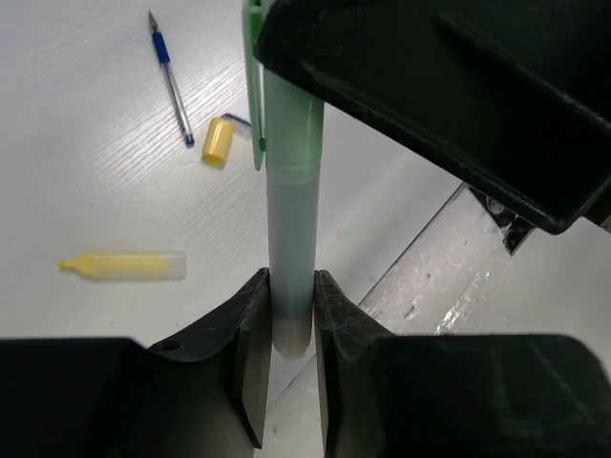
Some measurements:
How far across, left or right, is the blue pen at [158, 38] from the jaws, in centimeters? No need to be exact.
left: 14
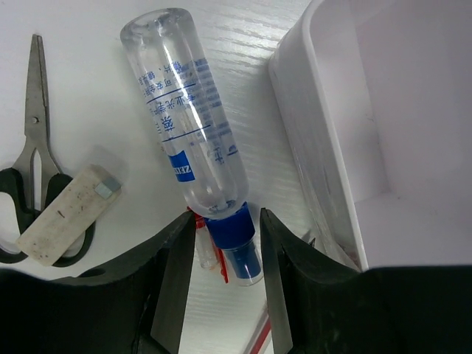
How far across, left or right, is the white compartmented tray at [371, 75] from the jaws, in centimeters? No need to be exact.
right: 7
